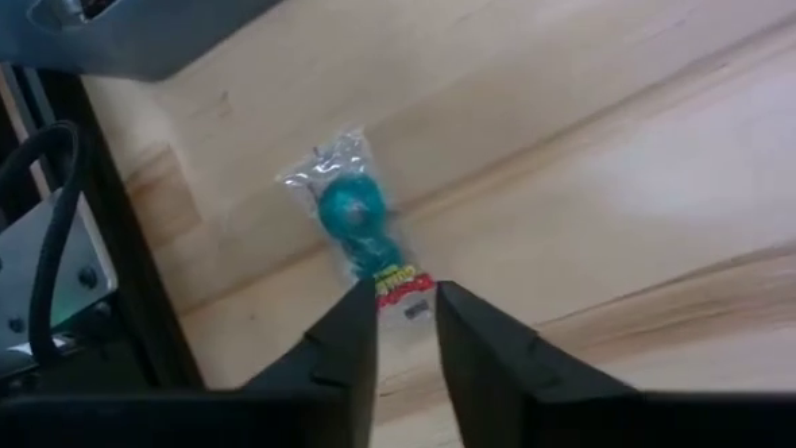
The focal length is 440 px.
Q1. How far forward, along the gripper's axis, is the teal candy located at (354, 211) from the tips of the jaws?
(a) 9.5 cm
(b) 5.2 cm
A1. (b) 5.2 cm

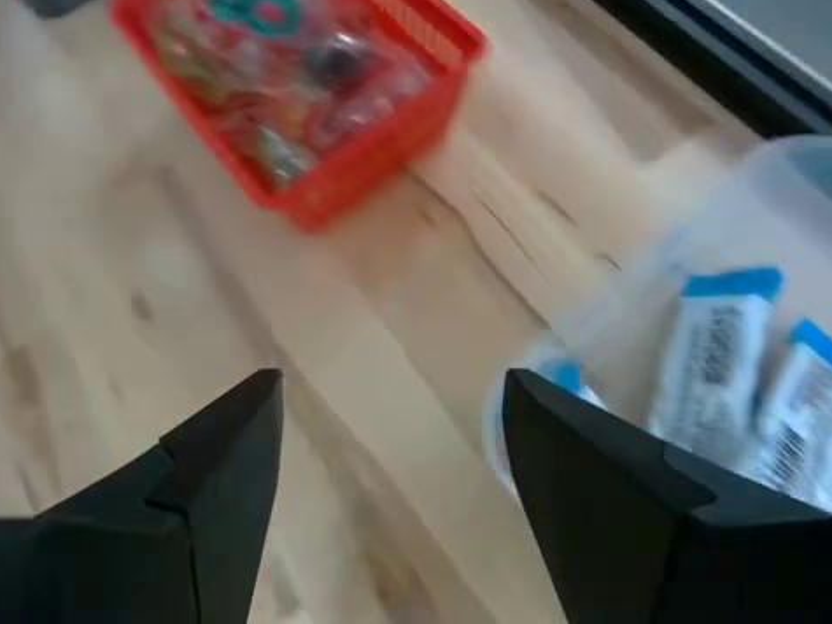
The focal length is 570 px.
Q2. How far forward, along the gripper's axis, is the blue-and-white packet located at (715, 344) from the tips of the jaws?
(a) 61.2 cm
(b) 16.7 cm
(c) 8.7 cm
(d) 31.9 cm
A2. (c) 8.7 cm

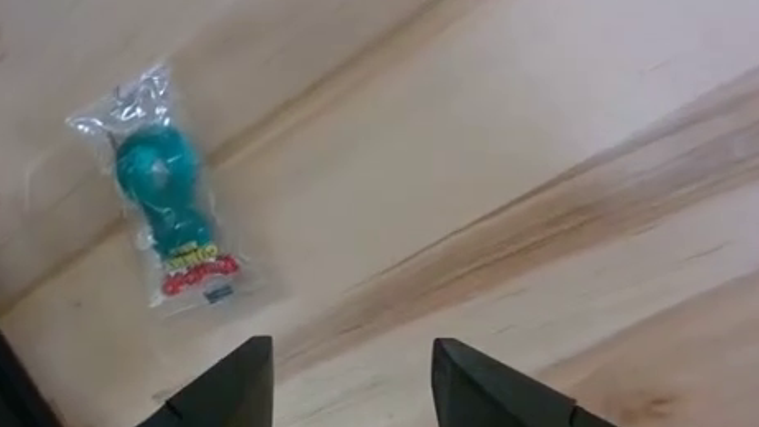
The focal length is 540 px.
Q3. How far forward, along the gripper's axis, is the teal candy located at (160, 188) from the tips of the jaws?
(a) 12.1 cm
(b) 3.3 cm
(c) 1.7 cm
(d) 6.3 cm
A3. (d) 6.3 cm

